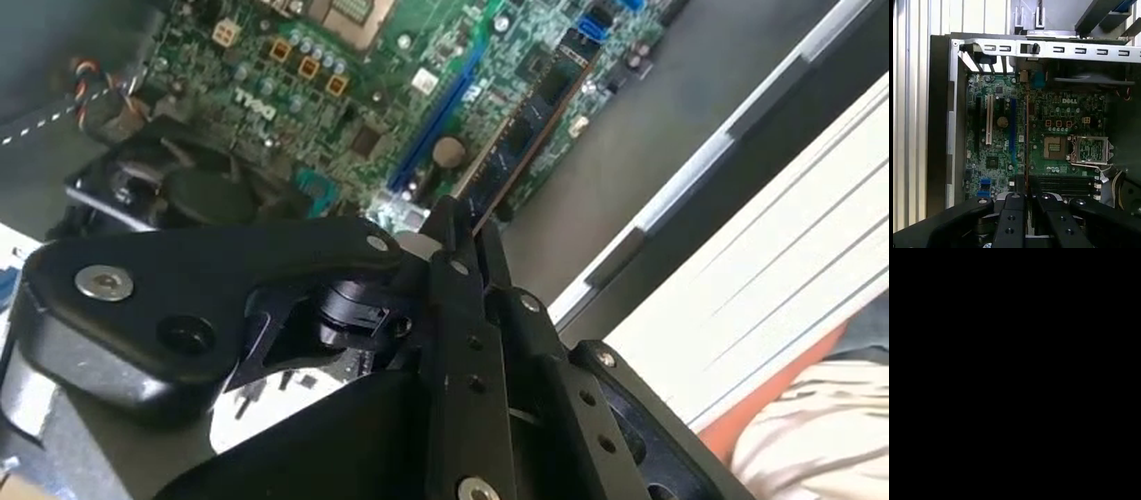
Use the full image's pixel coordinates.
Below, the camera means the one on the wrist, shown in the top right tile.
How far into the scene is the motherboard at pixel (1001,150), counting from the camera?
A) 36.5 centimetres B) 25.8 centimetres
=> A
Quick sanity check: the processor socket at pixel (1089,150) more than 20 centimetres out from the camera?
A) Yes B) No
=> A
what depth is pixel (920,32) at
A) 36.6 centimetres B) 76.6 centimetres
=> A
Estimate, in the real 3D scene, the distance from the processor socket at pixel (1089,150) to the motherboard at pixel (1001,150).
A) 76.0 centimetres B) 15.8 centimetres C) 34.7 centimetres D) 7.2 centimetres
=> B
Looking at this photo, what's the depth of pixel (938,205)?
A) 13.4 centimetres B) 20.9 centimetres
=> B
